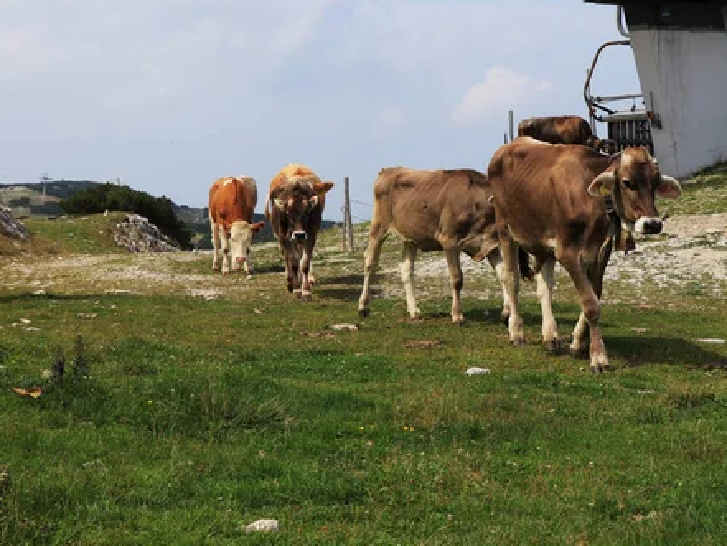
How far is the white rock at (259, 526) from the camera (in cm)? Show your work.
Opposite edges: (244, 526), (279, 526)
True span ≈ 21.5 cm
Span in pixels = 279 - 244 = 35 px
Focal length ≈ 1250 px
Distance = focal length × true span / span in pixels = 1250 × 21.5 / 35 = 767.9 cm
